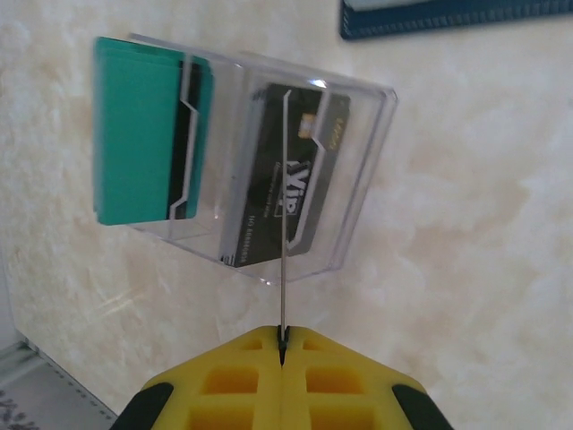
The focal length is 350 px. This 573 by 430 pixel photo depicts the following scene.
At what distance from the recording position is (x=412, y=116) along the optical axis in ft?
0.558

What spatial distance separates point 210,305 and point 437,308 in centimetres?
17.0

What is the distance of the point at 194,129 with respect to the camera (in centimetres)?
19.4

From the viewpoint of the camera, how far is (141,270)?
1.047 ft

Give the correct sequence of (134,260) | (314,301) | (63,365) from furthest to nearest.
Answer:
1. (63,365)
2. (134,260)
3. (314,301)

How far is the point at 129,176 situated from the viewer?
18.3 centimetres

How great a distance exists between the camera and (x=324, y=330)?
0.232m

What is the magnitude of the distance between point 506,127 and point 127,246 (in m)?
0.298

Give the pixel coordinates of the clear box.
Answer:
(363,171)

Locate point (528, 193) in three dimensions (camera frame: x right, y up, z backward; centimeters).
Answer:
(11.0, 1.1, -15.4)

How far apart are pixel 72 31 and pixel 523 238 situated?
342 mm

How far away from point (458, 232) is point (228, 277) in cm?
16.1

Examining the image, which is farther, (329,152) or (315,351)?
(329,152)

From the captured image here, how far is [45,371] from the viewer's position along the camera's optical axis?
57.1 cm

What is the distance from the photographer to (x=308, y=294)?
23.1 centimetres

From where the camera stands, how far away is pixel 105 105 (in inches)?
6.37

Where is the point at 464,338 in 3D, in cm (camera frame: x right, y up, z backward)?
(9.8, -6.4, -18.6)

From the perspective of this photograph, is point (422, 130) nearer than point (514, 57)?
No
